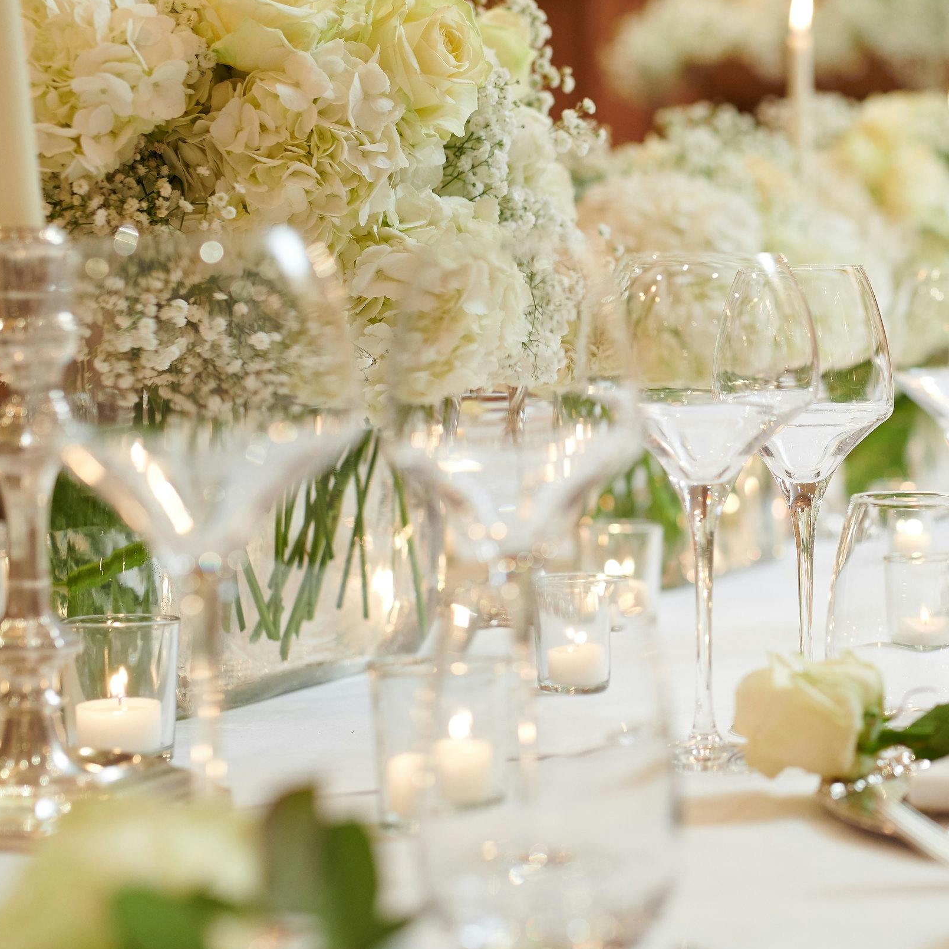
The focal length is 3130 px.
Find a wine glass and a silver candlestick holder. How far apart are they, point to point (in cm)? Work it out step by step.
Wine glass: pixel (210, 408), depth ≈ 123.6 cm
Silver candlestick holder: pixel (23, 487), depth ≈ 136.3 cm
Offset across the image ≈ 11.3 cm
Depth offset = 136.3 - 123.6 = 12.7 cm
Distance = sqrt(offset across the image^2 + depth offset^2) = sqrt(11.3^2 + 12.7^2) = 17.0 cm
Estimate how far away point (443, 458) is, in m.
1.293
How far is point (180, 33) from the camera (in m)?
1.558
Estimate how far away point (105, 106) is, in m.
1.529
